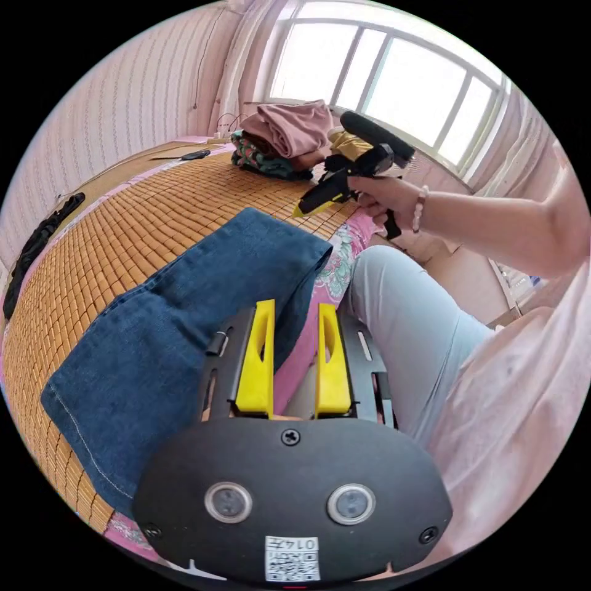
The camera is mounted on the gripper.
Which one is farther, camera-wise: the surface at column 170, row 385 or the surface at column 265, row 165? The surface at column 265, row 165.
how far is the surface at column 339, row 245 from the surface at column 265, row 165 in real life Approx. 56.3 centimeters.
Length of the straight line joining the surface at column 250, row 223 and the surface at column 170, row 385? Approx. 41.4 centimeters.
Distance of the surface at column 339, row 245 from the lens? Approx. 53.7 centimeters.
